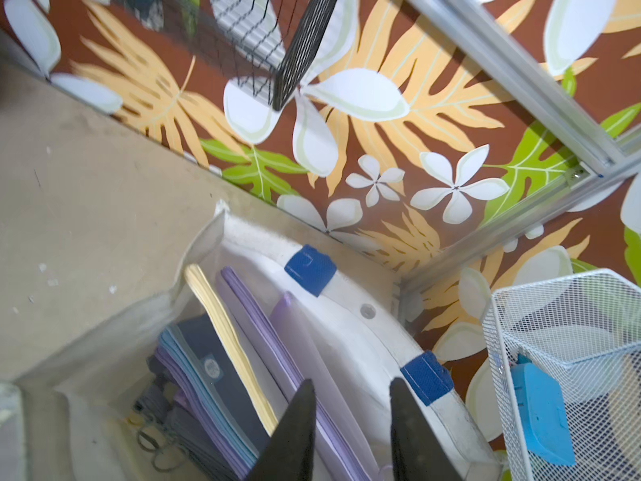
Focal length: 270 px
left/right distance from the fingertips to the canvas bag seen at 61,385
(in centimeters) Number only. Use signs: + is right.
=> -14.8
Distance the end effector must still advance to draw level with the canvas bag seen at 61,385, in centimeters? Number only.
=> 2.7
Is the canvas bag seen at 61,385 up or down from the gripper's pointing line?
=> down
